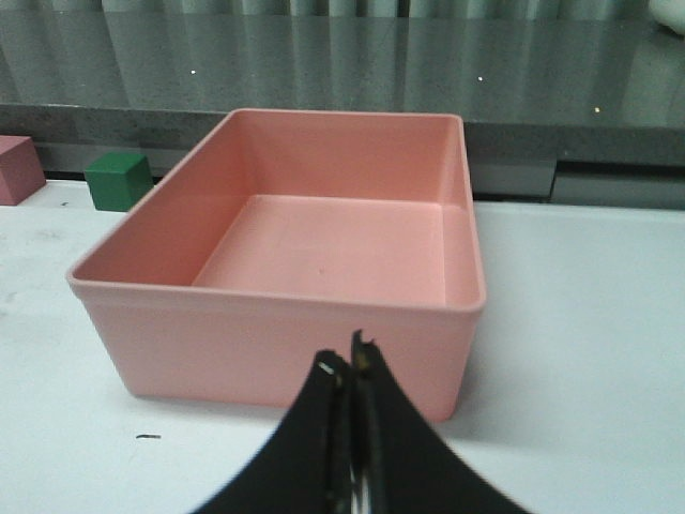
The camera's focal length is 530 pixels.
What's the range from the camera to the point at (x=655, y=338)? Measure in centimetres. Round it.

40

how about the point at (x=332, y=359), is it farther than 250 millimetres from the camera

nope

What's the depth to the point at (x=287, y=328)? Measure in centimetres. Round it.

30

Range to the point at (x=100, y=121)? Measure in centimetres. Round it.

60

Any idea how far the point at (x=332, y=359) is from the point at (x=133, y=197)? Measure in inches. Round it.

21

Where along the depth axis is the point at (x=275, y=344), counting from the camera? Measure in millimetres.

307

